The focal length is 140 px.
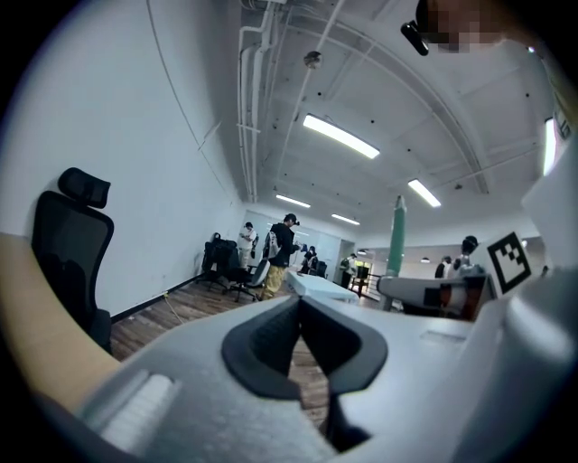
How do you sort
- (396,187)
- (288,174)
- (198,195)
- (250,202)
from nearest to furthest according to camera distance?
(198,195) < (396,187) < (288,174) < (250,202)

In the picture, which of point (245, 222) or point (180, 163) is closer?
point (180, 163)

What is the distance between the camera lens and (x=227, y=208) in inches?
139.45

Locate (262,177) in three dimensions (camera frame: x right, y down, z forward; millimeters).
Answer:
(-1243, -1915, 4773)

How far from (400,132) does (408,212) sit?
3.361 meters

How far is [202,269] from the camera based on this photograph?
2.752 m

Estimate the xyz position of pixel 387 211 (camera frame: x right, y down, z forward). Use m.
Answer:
(3.723, -0.741, 4.894)

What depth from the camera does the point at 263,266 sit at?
6.481 ft

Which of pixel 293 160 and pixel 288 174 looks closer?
pixel 293 160

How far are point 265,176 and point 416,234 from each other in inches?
226.94

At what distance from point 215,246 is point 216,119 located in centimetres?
211.1

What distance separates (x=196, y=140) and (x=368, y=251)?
5.944 metres

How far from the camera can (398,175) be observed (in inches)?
116.84

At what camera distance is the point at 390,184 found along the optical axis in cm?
340.0

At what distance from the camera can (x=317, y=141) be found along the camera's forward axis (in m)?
2.813

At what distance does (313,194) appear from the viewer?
5.309m

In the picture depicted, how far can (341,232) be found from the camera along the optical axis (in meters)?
5.472
